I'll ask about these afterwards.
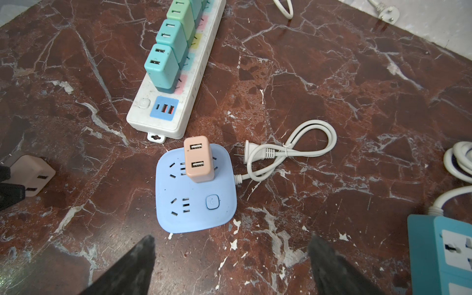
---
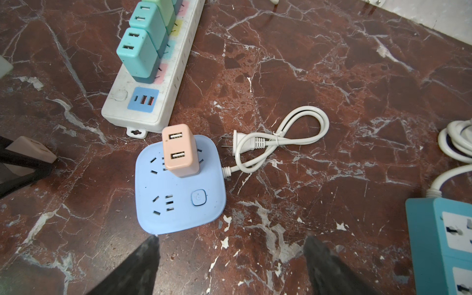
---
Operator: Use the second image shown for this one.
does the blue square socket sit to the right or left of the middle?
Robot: Left
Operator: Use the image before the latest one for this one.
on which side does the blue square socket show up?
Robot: Left
